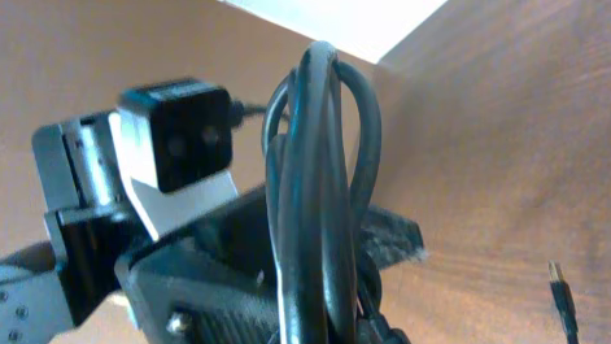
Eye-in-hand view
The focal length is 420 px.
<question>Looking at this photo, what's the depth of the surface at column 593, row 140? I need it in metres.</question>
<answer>0.298 m</answer>
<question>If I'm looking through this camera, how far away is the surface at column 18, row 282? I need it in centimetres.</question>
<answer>22.9 cm</answer>
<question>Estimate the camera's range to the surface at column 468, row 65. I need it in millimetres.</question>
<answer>526 mm</answer>
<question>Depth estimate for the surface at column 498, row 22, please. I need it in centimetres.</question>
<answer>48.6 cm</answer>
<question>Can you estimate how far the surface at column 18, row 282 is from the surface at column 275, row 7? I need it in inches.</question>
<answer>29.6 in</answer>
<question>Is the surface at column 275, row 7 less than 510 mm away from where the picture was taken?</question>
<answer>No</answer>
